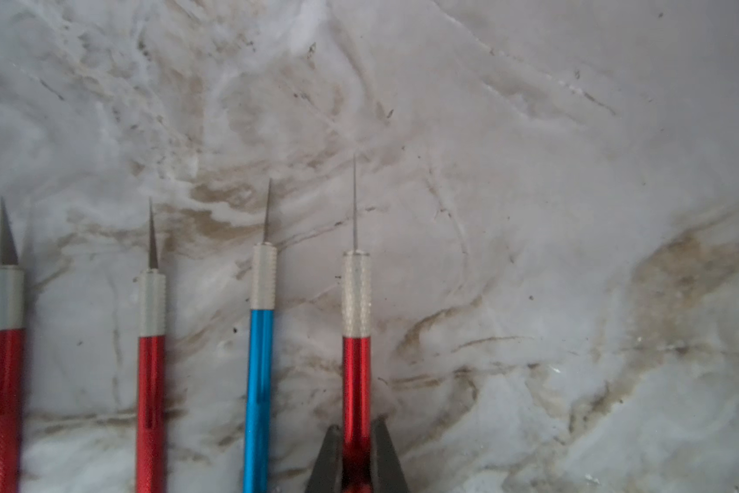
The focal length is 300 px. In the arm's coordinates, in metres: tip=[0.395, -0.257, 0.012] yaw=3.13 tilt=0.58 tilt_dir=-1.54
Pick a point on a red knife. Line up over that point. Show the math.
Red knife: pixel (356, 372)
Going straight down, the gripper lands at: (351, 440)
Error right in the image: about 0.002 m
Error up in the image: about 0.021 m
Image right, in the arm's axes = (cos(yaw), sin(yaw)) = (cos(3.13), sin(3.13)) = (-1.000, 0.012)
Image up, in the arm's axes = (-sin(yaw), cos(yaw)) = (-0.012, -1.000)
Move = error right * image right + error up * image up = 0.002 * (-1.000, 0.012) + 0.021 * (-0.012, -1.000) = (-0.002, -0.021) m
Target = tip + move = (0.395, -0.257) + (-0.002, -0.021) = (0.393, -0.278) m
Length of the move = sqrt((-0.002)^2 + (-0.021)^2) = 0.021 m
Lined up to begin with (within 0.02 m)? 0.021 >= 0.02, so no
